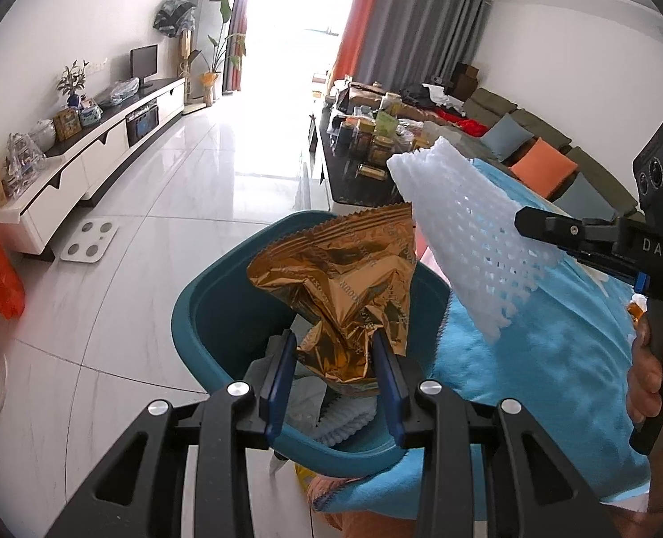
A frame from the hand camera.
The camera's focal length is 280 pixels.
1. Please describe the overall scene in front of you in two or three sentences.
You are in a bright living room with a glossy tiled floor, a long cabinet along the left wall and a sofa with cushions on the right. A bin with rubbish in it is right in front of your black gripper, and a second gripper reaches in from the right. Farther back there is a low table covered in jars and other items, with curtains and a bright opening behind it.
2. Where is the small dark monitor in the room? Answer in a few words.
On the long white cabinet
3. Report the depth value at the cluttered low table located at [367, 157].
Approx. 1015 millimeters.
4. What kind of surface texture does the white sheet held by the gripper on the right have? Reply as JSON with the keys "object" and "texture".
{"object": "white sheet", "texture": "bumpy, with rows of small dimples"}
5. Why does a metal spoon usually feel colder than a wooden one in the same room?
Metal conducts heat away from your skin faster than wood does, so it feels colder even at the same temperature.
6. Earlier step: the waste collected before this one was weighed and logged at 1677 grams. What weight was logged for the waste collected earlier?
The waste collected earlier was logged at 1677 grams.
